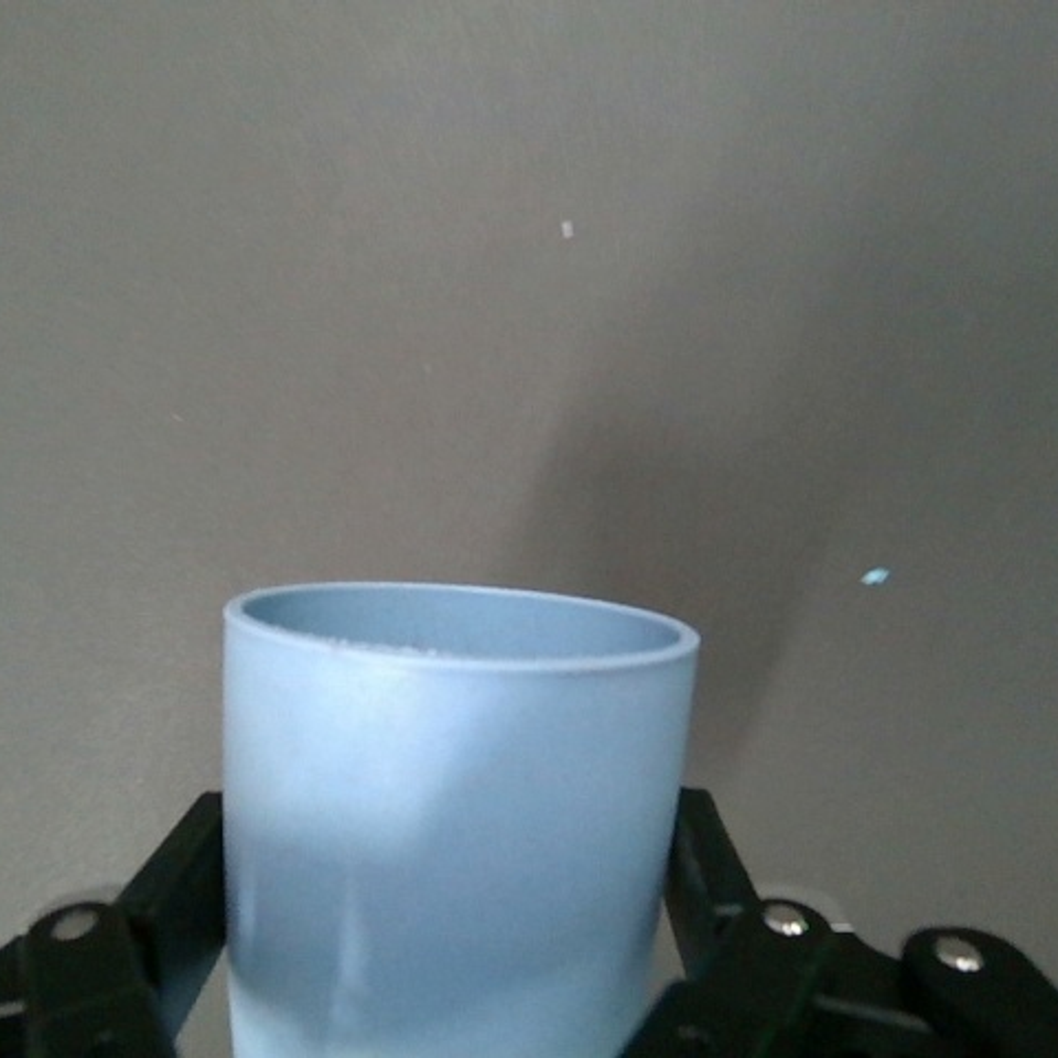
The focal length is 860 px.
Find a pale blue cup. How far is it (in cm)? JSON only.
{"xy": [455, 759], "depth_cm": 10.5}
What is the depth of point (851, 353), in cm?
28.3
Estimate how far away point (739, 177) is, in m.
0.28
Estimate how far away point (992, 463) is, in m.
0.28
